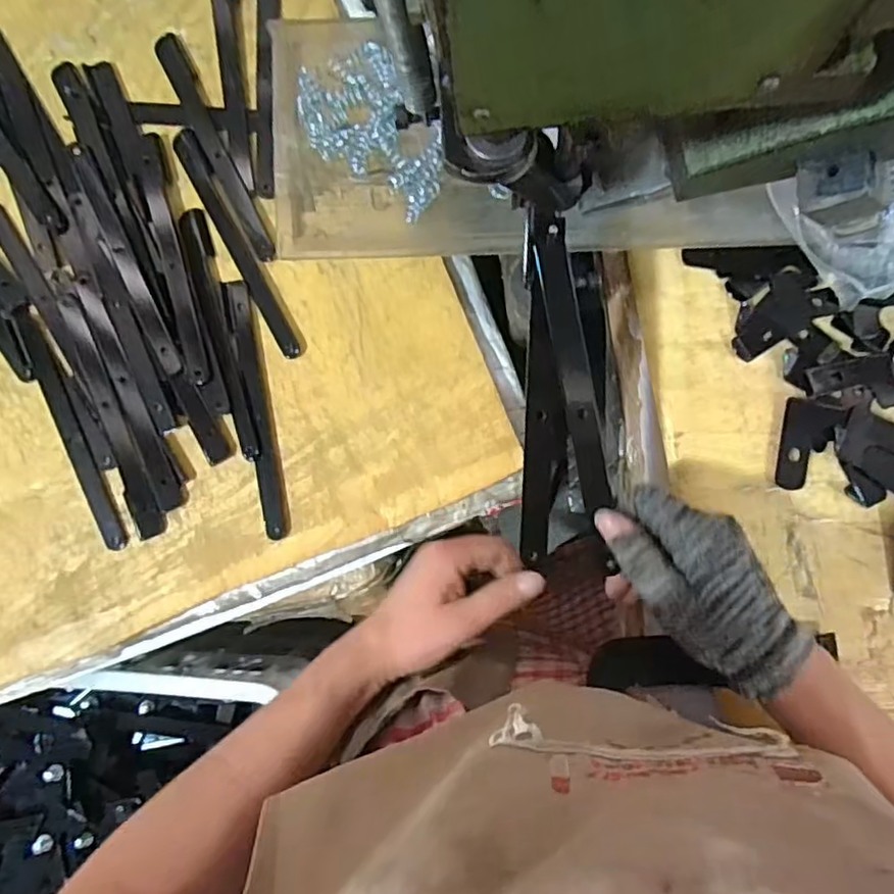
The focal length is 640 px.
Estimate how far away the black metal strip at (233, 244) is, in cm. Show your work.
Edges: (178, 133), (299, 358)
Physical span ≈ 21.4 cm
Span in pixels = √((299 - 178)² + (358 - 133)²) = 255 px
Distance from the camera = focal length × physical span / span in pixels = 640 × 21.4 / 255 = 53.7 cm
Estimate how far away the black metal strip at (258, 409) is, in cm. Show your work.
Edges: (235, 281), (279, 540)
Physical span ≈ 22.0 cm
Span in pixels = √((279 - 235)² + (540 - 281)²) = 263 px
Distance from the camera = focal length × physical span / span in pixels = 640 × 22.0 / 263 = 53.5 cm
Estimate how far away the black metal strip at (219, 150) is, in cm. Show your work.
Edges: (163, 36), (266, 261)
Physical span ≈ 21.1 cm
Span in pixels = √((266 - 163)² + (261 - 36)²) = 247 px
Distance from the camera = focal length × physical span / span in pixels = 640 × 21.1 / 247 = 54.7 cm
